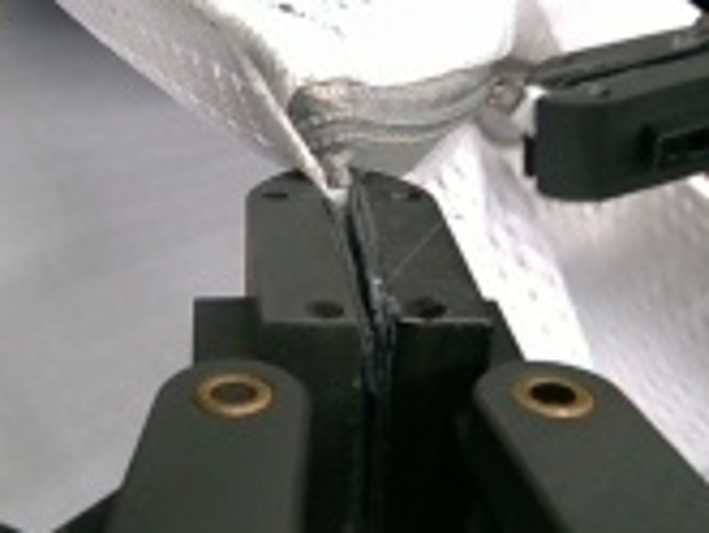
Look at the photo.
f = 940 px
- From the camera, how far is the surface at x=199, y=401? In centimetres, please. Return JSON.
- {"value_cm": 7.3}
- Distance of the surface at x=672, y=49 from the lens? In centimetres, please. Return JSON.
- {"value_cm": 19.3}
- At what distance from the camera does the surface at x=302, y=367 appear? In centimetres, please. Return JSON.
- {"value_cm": 8.4}
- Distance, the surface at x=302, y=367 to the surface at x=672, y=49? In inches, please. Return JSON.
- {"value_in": 5.5}
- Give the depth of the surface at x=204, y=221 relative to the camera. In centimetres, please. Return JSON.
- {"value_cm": 19.0}
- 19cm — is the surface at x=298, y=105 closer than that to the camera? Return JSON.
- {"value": true}
